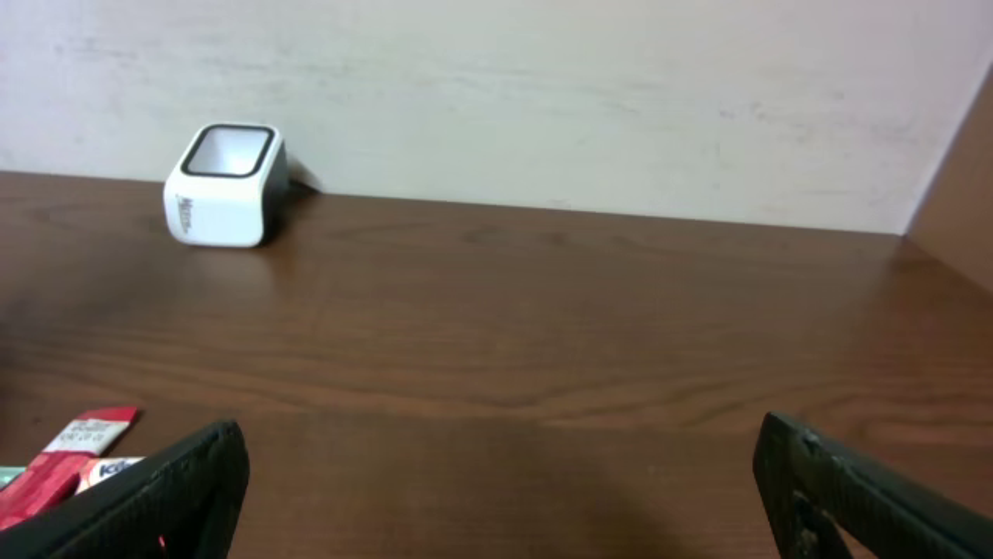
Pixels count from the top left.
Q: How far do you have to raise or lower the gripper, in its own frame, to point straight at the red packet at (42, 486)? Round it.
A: down by 13 centimeters
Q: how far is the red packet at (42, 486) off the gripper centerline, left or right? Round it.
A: left by 22 centimeters
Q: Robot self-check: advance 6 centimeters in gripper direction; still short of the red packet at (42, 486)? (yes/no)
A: yes
